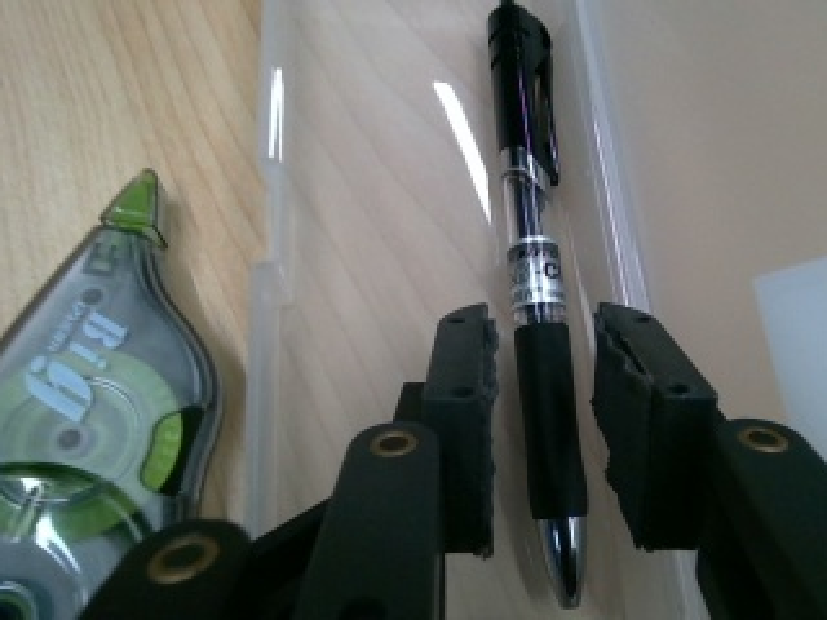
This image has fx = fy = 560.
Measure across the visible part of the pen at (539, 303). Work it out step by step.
Real size ≈ 1.2 cm
Edge pixels: (511, 306), (565, 302)
Apparent size = √((565 - 511)² + (306 - 302)²) = 54 px
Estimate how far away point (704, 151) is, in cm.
15.8
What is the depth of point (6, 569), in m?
0.083
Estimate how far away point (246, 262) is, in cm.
12.0
